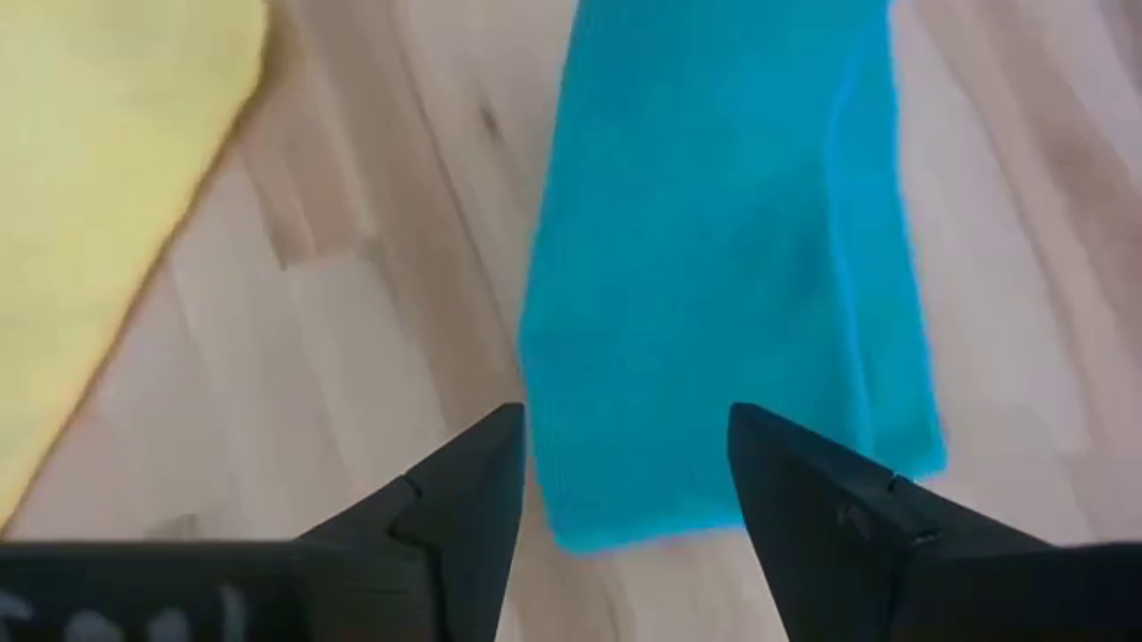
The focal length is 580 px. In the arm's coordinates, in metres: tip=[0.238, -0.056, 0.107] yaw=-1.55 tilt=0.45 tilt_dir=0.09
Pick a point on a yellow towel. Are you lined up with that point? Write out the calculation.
Yellow towel: at (129, 72)
Spot straight below the gripper: (611, 398)
Error right in the picture ~ -0.202 m
Error up in the picture ~ 0.135 m
Picture right, in the arm's axes = (cos(yaw), sin(yaw)) = (cos(-1.55), sin(-1.55)) = (0.021, -1.000)
Picture up, in the arm's axes = (-sin(yaw), cos(yaw)) = (1.000, 0.021)
Move = error right * picture right + error up * picture up = -0.202 * (0.021, -1.000) + 0.135 * (1.000, 0.021) = (0.131, 0.205) m
New position = tip + move = (0.238, -0.056) + (0.131, 0.205) = (0.369, 0.149) m
Length of the move = sqrt(0.131**2 + 0.205**2) = 0.243 m
Lined up (within 0.02 m)? 0.243 >= 0.02, so no
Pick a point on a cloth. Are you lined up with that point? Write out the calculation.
Cloth: at (723, 288)
Spot straight below the gripper: (611, 398)
Error right in the picture ~ 0.045 m
Error up in the picture ~ 0.043 m
Picture right, in the arm's axes = (cos(yaw), sin(yaw)) = (cos(-1.55), sin(-1.55)) = (0.021, -1.000)
Picture up, in the arm's axes = (-sin(yaw), cos(yaw)) = (1.000, 0.021)
Move = error right * picture right + error up * picture up = 0.045 * (0.021, -1.000) + 0.043 * (1.000, 0.021) = (0.044, -0.044) m
New position = tip + move = (0.238, -0.056) + (0.044, -0.044) = (0.282, -0.100) m
Length of the move = sqrt(0.044**2 + (-0.044)**2) = 0.062 m
Lined up (within 0.02 m)? 0.062 >= 0.02, so no
